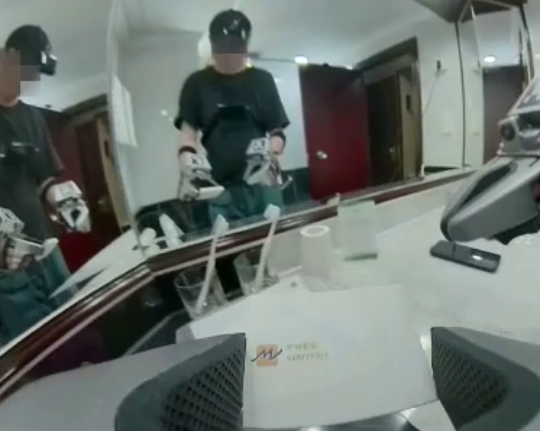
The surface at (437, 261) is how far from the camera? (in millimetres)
394 mm
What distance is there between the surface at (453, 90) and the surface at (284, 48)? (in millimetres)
1464 mm
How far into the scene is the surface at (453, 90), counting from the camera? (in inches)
41.3 in
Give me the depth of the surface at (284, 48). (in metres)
1.729 m
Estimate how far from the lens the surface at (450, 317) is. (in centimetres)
24.4 cm
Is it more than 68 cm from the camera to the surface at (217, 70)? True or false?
true
